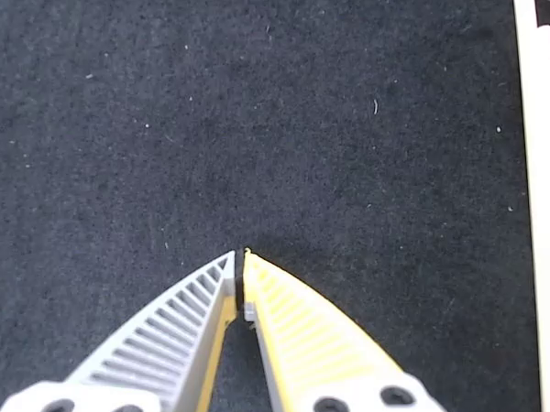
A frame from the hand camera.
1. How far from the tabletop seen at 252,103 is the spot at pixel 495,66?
Somewhere around 0.09 m.
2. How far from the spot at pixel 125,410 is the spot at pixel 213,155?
Somewhere around 0.09 m.
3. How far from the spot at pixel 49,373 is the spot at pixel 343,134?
Somewhere around 0.12 m.
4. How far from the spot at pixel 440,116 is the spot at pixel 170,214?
Somewhere around 0.10 m.
